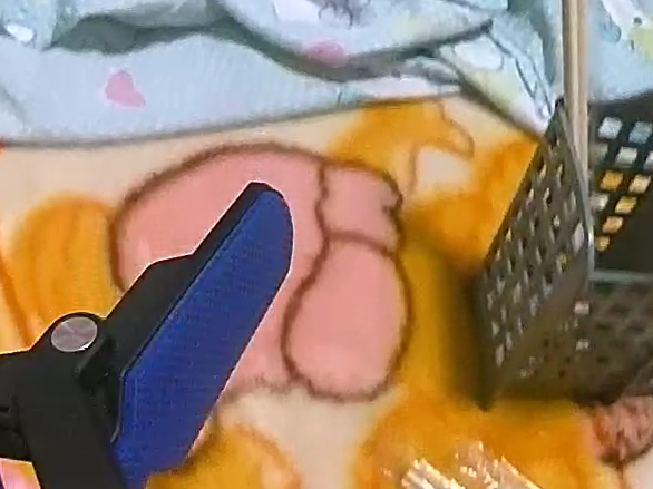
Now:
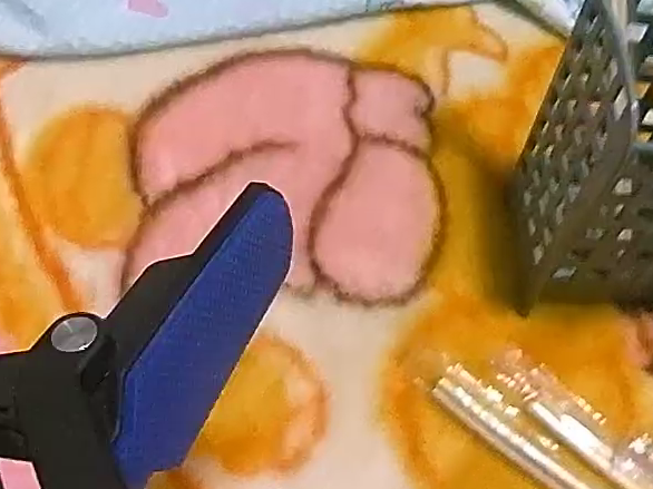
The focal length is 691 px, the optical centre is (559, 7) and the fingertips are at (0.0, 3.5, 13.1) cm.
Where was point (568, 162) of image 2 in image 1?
[529, 274]
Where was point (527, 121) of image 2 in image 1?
[492, 222]
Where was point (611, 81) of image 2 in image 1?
[570, 212]
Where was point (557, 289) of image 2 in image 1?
[518, 386]
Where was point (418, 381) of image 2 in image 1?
[386, 472]
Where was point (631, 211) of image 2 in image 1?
[589, 323]
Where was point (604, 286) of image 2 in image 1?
[562, 384]
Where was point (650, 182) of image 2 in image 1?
[604, 304]
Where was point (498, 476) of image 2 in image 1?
out of view
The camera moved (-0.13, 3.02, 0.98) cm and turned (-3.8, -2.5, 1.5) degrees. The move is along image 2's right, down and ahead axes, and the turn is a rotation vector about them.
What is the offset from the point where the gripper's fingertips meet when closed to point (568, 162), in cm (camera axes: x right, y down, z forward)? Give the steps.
Match in image 1: (529, 274)
Lens distortion: too large to triangulate
Depth ≈ 24.8 cm
Right of the camera = (x - centre x) * depth / focal length = (568 - 559) * 24.8 / 691 = 0.3 cm
Down from the camera = (y - centre y) * depth / focal length = (162 - 7) * 24.8 / 691 = 5.6 cm
From the fingertips = (right, down, depth) - fingertips = (0.3, 5.6, 24.8) - (0.0, 3.5, 13.1) = (0.3, 2.1, 11.7) cm
Would closing now pinch that exact spot? no
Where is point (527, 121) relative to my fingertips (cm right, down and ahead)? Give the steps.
Match in image 1: (492, 222)
Lens distortion: too large to triangulate
Depth ≈ 34.4 cm
Right of the camera = (x - centre x) * depth / focal length = (527 - 559) * 34.4 / 691 = -1.6 cm
Down from the camera = (y - centre y) * depth / focal length = (121 - 7) * 34.4 / 691 = 5.7 cm
From the fingertips = (right, down, depth) - fingertips = (-1.6, 5.7, 34.4) - (0.0, 3.5, 13.1) = (-1.6, 2.2, 21.3) cm
Would closing now pinch that exact spot? no
